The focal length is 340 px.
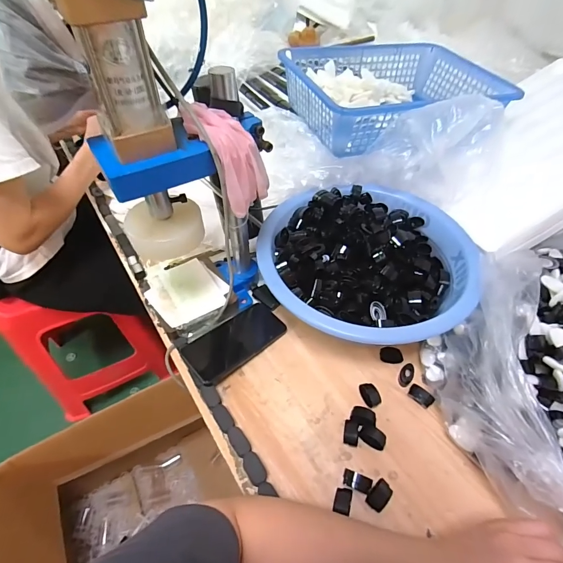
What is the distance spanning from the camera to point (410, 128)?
1.804ft

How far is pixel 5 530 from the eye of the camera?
684 mm

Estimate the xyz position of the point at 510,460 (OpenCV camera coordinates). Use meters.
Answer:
(0.234, 0.182, 0.345)

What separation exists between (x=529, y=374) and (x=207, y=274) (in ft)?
1.66

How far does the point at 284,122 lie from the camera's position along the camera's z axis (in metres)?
0.70

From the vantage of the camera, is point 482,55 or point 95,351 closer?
point 482,55

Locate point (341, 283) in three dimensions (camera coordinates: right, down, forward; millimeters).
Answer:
(97, 4, 545)

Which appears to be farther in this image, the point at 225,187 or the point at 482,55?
the point at 482,55

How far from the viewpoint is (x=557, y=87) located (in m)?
0.73

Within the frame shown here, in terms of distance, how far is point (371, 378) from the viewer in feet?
1.67

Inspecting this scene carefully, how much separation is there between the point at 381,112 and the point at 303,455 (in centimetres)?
53.9

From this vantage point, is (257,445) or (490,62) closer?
(257,445)

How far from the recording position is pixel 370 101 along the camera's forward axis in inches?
28.77

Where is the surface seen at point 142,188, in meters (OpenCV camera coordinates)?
(-0.151, -0.102, 0.369)

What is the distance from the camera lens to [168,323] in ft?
1.73

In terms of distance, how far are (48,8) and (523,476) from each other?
0.61 m

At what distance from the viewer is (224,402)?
1.598 feet

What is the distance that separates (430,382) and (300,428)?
20.0 centimetres

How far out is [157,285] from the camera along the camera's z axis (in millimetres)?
583

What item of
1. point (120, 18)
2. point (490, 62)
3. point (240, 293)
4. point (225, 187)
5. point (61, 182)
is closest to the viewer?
point (120, 18)

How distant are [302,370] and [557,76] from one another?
86.6 centimetres

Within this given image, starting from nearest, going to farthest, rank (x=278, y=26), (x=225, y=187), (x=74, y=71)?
(x=74, y=71) → (x=225, y=187) → (x=278, y=26)

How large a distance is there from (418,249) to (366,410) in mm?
278
